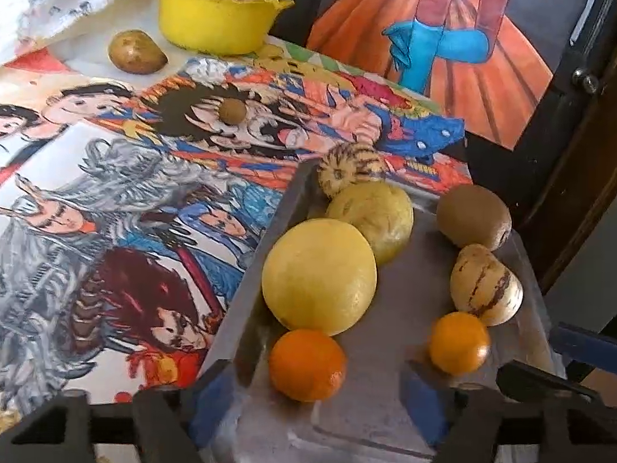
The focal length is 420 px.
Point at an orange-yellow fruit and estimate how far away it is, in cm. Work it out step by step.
Pixel: (305, 360)
Edges: (269, 365), (345, 365)
Apparent size = 345 - 269 = 76 px
Real size: about 3.3 cm
Depth = focal length * real size / apparent size = 420 * 3.3 / 76 = 18.2 cm
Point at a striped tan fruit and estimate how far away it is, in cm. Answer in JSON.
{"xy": [485, 288], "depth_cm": 23.8}
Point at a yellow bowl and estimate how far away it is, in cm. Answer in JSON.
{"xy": [211, 24], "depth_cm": 49.5}
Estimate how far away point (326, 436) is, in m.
0.175
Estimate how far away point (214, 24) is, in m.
0.495
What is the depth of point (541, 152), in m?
1.000
